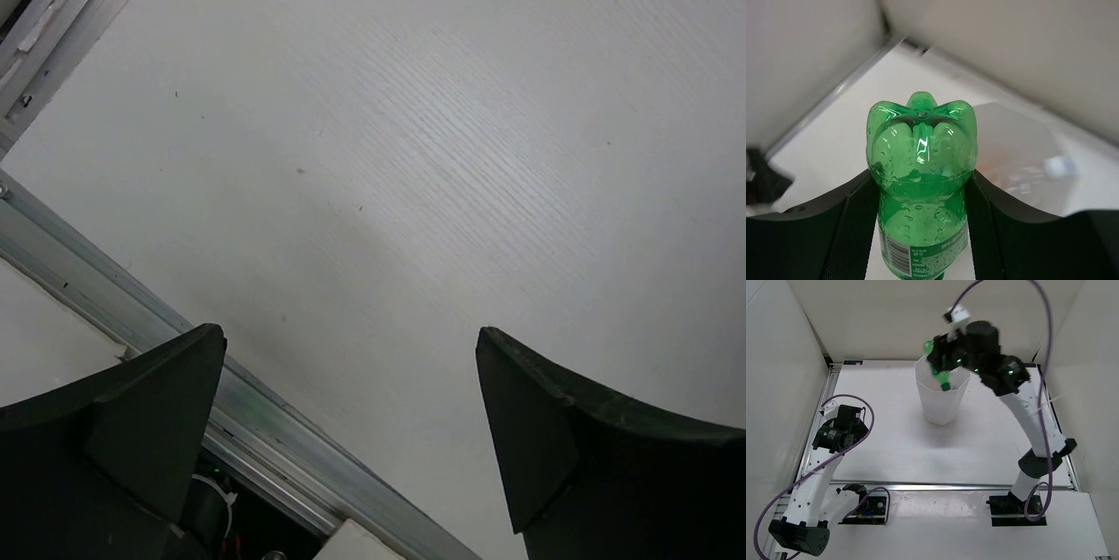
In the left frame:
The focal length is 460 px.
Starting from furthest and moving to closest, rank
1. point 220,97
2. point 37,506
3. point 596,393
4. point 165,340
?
point 165,340
point 220,97
point 596,393
point 37,506

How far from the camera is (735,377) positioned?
350 millimetres

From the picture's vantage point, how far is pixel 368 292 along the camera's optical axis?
32.8cm

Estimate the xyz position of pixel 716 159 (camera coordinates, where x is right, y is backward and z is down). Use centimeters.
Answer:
(25.2, -32.4, -9.0)

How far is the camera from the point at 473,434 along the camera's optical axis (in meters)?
0.35

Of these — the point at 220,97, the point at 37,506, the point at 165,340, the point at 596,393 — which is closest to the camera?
the point at 37,506

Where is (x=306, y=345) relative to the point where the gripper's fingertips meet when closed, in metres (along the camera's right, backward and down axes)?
(-0.037, -0.182, 0.028)

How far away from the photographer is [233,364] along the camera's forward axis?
0.33 meters

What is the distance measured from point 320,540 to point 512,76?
14.54 inches

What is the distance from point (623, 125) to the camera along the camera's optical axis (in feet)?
1.04

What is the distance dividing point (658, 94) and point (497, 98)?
0.374ft

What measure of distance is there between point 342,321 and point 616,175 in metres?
0.22

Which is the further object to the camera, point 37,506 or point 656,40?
point 656,40

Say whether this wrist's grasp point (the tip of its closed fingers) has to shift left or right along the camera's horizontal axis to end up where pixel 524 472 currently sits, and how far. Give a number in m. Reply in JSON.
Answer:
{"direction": "right", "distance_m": 0.042}

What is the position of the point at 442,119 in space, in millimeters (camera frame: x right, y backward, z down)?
(53, -312, -113)

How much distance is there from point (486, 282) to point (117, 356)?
0.27m

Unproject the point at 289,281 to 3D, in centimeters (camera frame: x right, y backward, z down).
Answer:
(-5.3, -32.4, -0.3)

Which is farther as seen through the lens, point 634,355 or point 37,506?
point 634,355

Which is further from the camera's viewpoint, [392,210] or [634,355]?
[634,355]

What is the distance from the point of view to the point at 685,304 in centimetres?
33.9

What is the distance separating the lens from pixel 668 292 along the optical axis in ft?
1.11

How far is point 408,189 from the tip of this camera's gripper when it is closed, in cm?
19.1

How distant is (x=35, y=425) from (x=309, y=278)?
25.7cm

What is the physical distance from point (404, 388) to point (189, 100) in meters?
0.25

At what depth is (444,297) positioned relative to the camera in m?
0.33

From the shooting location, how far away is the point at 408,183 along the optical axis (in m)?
0.32

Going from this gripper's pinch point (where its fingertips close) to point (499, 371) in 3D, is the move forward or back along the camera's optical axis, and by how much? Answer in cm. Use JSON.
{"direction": "back", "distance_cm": 2.6}
